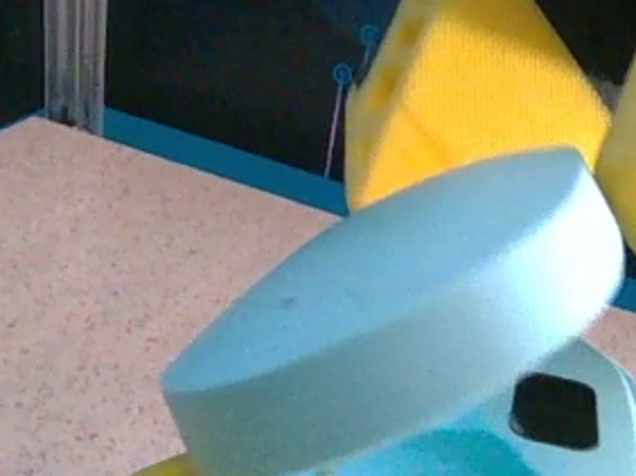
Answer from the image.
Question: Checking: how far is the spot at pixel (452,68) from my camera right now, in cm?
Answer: 15.2 cm

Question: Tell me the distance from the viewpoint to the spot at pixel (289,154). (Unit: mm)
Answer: 785 mm

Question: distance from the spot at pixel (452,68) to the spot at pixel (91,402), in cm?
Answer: 38.7 cm

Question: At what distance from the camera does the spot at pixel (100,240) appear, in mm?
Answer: 631 mm

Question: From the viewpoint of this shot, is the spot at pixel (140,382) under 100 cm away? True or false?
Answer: true

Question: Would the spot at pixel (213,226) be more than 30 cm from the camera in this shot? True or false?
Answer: true

